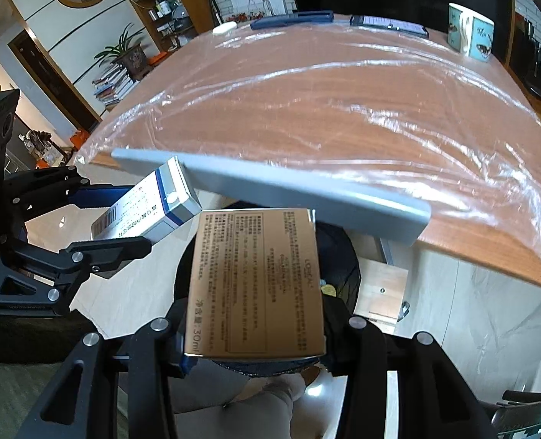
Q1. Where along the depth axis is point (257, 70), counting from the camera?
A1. 0.254 m

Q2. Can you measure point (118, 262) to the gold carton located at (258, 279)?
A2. 0.097 m

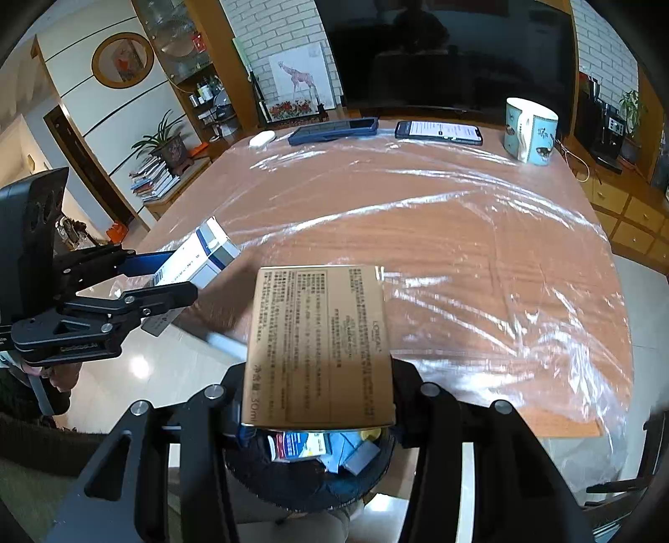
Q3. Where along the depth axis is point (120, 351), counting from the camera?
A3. 0.108 m

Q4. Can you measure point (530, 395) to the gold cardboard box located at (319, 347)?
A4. 0.161 m

